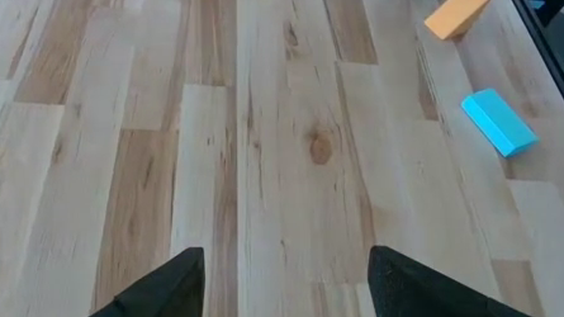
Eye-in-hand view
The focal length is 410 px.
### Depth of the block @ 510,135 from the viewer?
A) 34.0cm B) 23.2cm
A

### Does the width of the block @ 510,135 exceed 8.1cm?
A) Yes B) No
B

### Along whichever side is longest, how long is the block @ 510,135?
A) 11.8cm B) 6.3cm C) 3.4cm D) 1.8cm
B

